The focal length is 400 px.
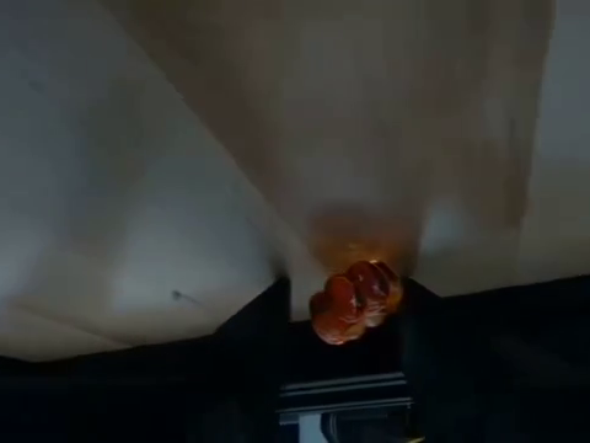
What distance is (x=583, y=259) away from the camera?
0.306 feet

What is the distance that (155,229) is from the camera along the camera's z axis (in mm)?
77

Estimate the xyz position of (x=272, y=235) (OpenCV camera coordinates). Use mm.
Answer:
(-5, 3, 81)

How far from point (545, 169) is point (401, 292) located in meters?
0.045

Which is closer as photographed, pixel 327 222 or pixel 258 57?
pixel 258 57

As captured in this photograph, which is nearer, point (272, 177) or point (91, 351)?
point (272, 177)

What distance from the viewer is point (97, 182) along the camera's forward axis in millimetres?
64

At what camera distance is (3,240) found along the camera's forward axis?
0.258 ft

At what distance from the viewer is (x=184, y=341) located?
14.9cm

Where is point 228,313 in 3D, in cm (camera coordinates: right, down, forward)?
(-2.0, 2.8, 12.2)

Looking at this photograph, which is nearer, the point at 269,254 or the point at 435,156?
the point at 435,156

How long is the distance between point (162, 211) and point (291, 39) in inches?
1.59

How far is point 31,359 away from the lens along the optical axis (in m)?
0.170

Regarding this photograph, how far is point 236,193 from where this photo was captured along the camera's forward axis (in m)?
0.067

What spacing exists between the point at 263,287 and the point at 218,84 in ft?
0.218

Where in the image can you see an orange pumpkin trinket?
[354, 299]

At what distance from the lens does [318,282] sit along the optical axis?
4.06 inches
